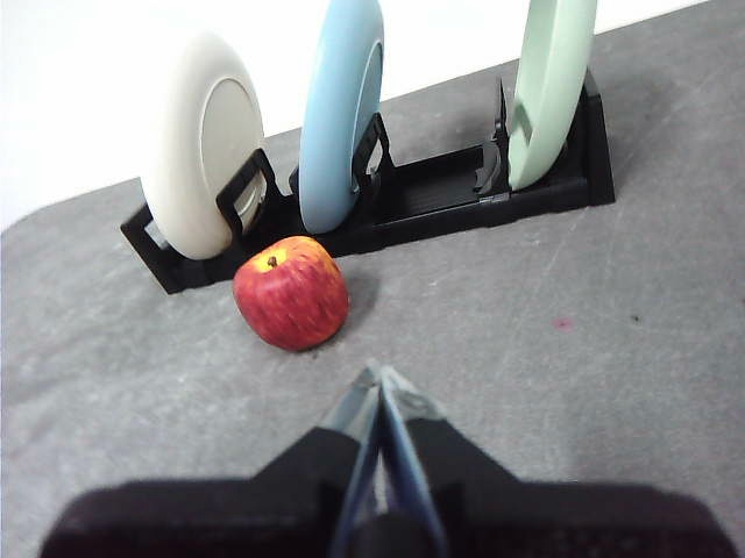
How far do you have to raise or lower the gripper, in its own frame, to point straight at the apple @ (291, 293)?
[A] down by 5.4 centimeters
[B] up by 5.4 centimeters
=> [A]
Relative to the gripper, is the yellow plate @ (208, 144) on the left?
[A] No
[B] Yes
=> [B]
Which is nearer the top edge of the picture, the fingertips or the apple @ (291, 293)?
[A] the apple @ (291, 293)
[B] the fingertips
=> [A]
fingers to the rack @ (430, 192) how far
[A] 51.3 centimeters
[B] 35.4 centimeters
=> [B]
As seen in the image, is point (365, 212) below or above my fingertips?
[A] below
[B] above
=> [B]
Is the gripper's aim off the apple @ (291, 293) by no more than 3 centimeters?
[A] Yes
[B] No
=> [B]
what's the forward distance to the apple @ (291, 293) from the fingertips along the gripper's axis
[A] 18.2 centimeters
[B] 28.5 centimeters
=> [A]
